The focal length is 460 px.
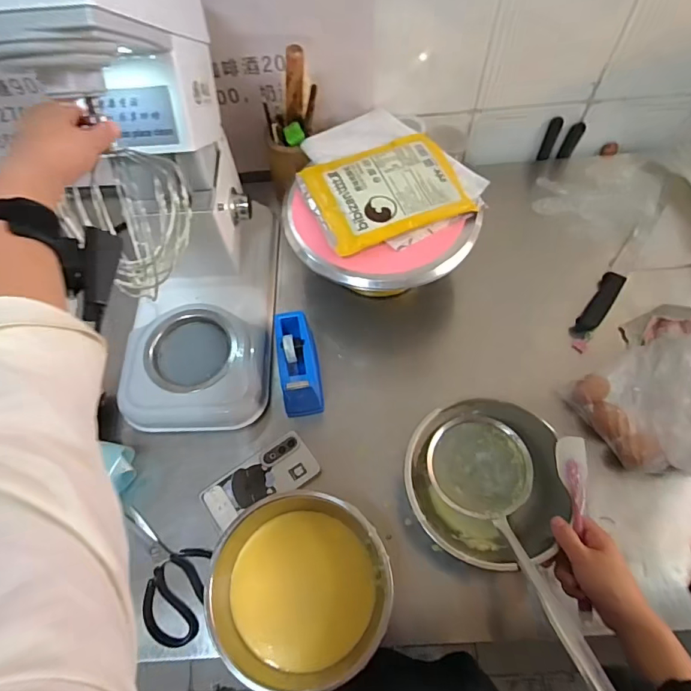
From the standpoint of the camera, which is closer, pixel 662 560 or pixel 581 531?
pixel 581 531

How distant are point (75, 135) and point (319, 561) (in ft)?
1.746

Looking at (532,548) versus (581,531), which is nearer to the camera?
(581,531)

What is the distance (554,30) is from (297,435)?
0.722 m

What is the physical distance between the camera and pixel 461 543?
0.587 metres

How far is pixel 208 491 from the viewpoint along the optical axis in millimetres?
628

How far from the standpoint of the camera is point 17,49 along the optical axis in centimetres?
36.8

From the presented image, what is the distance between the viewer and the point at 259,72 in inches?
29.59

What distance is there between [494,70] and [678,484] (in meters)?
0.689

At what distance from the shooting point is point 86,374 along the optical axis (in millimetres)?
299

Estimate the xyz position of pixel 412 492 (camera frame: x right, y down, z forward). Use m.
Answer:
(0.080, 0.179, 0.553)

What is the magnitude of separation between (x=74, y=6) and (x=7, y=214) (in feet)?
0.550

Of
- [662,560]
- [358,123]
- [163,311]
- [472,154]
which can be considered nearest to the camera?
[662,560]

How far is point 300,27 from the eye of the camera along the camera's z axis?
0.700 meters

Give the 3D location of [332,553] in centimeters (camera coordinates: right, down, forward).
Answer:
(-1.8, 26.9, 58.3)

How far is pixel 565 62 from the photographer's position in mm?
776

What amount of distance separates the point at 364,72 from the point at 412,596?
0.778 m

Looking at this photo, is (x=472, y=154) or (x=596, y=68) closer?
(x=596, y=68)

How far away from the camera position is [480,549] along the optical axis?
0.583m

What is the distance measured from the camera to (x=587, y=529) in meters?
0.516

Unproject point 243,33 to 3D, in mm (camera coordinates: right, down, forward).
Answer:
(-152, -457, 704)

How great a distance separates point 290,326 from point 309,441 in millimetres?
168

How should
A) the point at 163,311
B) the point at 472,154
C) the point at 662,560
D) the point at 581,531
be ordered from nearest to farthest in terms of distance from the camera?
the point at 581,531, the point at 662,560, the point at 163,311, the point at 472,154
